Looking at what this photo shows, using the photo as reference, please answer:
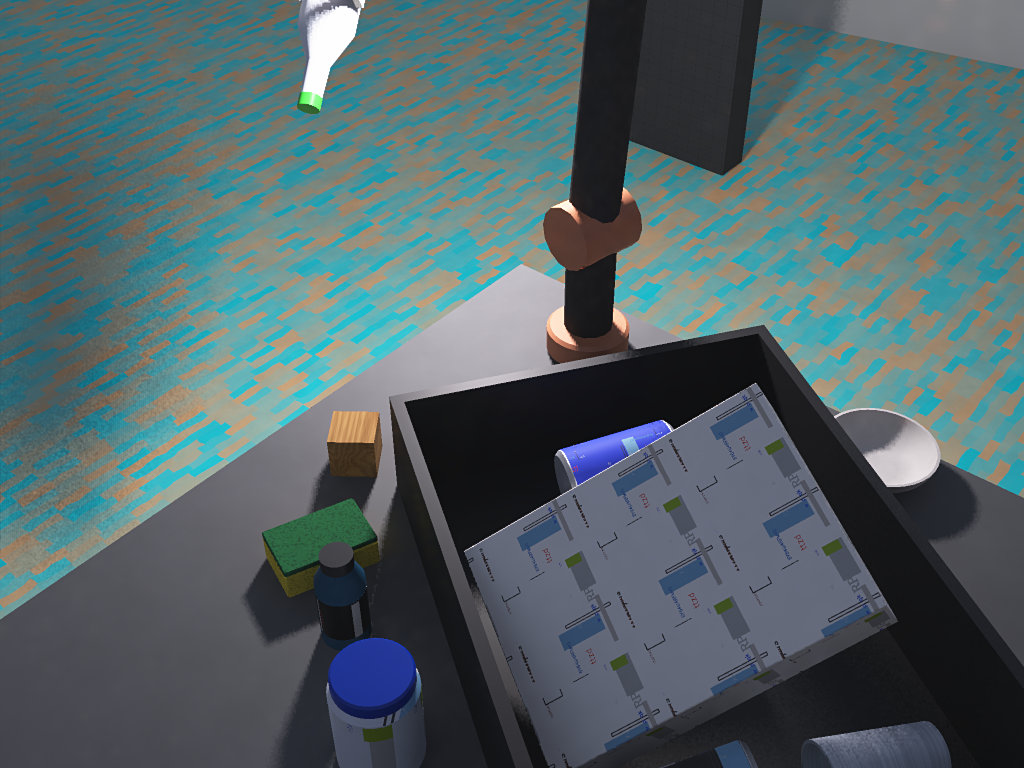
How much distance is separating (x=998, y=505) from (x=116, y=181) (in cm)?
229.9

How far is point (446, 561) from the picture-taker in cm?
102.4

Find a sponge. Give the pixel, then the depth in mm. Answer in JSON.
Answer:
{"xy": [310, 535], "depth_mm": 1163}

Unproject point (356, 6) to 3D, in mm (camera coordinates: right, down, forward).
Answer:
(-203, -492, 1590)

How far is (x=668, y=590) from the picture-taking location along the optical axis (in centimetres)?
96.0

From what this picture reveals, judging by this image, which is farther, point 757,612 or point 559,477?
point 559,477

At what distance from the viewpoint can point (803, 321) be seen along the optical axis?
2.48 metres

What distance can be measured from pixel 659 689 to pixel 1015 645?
0.38 meters

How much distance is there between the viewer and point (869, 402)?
7.503ft

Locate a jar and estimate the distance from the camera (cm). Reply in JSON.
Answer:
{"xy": [376, 706], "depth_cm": 92.7}

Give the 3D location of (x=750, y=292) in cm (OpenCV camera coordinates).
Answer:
(50.1, -19.2, 256.1)

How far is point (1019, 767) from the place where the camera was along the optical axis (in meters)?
0.95

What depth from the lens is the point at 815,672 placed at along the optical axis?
107.8 centimetres

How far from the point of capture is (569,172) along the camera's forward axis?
294.7 centimetres

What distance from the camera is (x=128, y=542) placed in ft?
3.95

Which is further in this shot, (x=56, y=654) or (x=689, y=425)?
(x=56, y=654)

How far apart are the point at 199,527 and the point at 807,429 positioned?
24.05 inches

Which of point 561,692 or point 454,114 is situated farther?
point 454,114

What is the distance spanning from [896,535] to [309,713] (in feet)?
1.75
